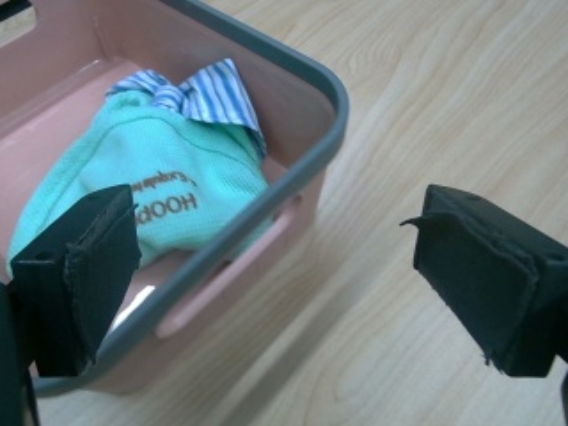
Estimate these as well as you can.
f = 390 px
- From the camera's point of view, is the striped cloth near (213, 93) more than 0.5 m away? Yes or no?
- no
- From where this photo was taken, how far away is the spot at pixel (144, 210) (m)?
- 0.193 m
- Work out whether the spot at pixel (252, 38) or the spot at pixel (11, 407) is the more distant one.
- the spot at pixel (252, 38)
- How far is the green cloth near (148, 190) from where the picture was taken (m)?
- 0.198 m
- Relative to the camera, is the spot at pixel (148, 66) nearer than the spot at pixel (428, 307)? Yes or no?
- no
- Determine whether the spot at pixel (338, 350) is located at a distance greater than 0.11 m from the camera. Yes or no?
- yes
- Distance from the green cloth near (148, 190) to the striped cloth near (213, 93) (m)?
- 0.077 m
- Are the camera and the spot at pixel (263, 103) separated by more than 0.1 m? Yes or no?
- yes
